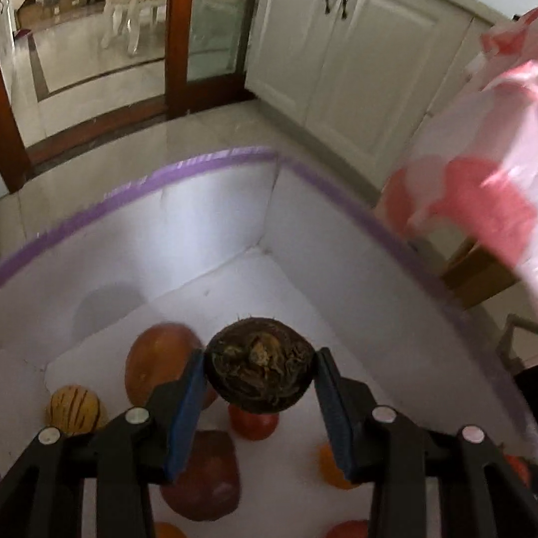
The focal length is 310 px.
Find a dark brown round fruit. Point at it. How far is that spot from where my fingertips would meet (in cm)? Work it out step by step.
Where the fingertips would meet: pixel (261, 362), depth ≈ 13.1 cm
Dark brown round fruit: pixel (261, 373), depth ≈ 10.4 cm
Ahead = object depth - fingertip depth = 10.4 - 13.1 = -2.7 cm
Right of the fingertips ≈ 0.0 cm
Down from the fingertips ≈ -0.3 cm
Total distance = √(ahead² + right² + down²) = √((-2.7)² + 0.0² + (-0.3)²) = 2.7 cm
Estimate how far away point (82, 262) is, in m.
0.17
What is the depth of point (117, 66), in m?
1.42
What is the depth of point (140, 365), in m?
0.17
